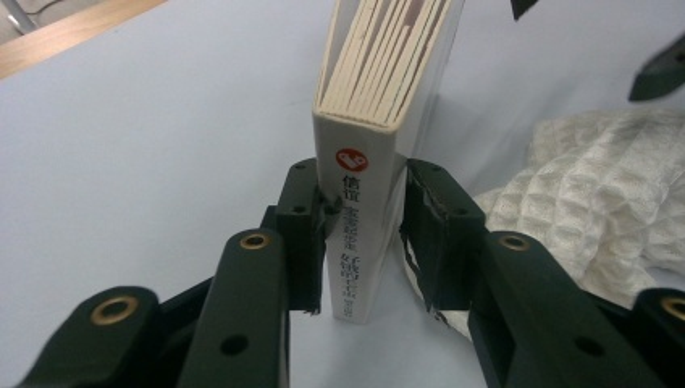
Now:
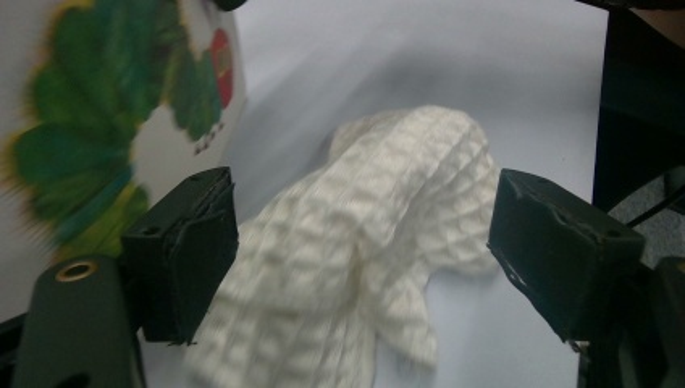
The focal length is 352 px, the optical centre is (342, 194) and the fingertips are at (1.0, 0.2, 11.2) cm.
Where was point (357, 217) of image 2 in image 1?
[625, 195]
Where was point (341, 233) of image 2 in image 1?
[600, 210]
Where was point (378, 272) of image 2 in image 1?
[631, 248]
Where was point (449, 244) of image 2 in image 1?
[678, 240]
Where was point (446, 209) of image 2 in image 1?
[680, 204]
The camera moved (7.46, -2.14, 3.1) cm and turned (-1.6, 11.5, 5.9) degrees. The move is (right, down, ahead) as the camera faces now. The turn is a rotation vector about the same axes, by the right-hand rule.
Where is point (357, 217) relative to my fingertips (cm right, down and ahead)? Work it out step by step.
Same point in image 1: (625, 195)
Lens distortion: small
With the camera's turn undone = (625, 195) rotated by (1.6, -11.5, -5.9) degrees = (522, 163)
Disparity in x = 522 - 357 = 165 px
Pixels from centre = 522 - 342 = 180 px
Depth = (focal length × move right - pixels from centre × move ahead) / disparity = (352 × 7.46 - 180 × 3.1) / 165 = (2625.92 - 558) / 165 = 2067.92 / 165 = 12.5 cm
Right of the camera = (x - centre x) × depth / focal length = (357 - 342) × 12.5 / 352 = 0.5 cm
Down from the camera = (y - centre y) × depth / focal length = (217 - 194) × 12.5 / 352 = 0.8 cm
Offset = (right, down, depth) - fingertips = (0.5, 0.8, 12.5) - (1.0, 0.2, 11.2) = (-0.5, 0.6, 1.3) cm
Would closing now pinch that exact spot? maybe
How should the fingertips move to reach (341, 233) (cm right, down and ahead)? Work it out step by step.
Same point in image 1: (600, 210)
Lens distortion: small
With the camera's turn undone = (600, 210) rotated by (1.6, -11.5, -5.9) degrees = (504, 179)
Disparity in x = 504 - 341 = 163 px
Pixels from centre = 504 - 342 = 162 px
Depth = (focal length × move right - pixels from centre × move ahead) / disparity = (352 × 7.46 - 162 × 3.1) / 163 = (2625.92 - 502.2) / 163 = 2123.72 / 163 = 13.0 cm
Right of the camera = (x - centre x) × depth / focal length = (341 - 342) × 13.0 / 352 = 0.0 cm
Down from the camera = (y - centre y) × depth / focal length = (233 - 194) × 13.0 / 352 = 1.4 cm
Offset = (right, down, depth) - fingertips = (0.0, 1.4, 13.0) - (1.0, 0.2, 11.2) = (-1.0, 1.2, 1.8) cm
Would closing now pinch that exact spot? maybe
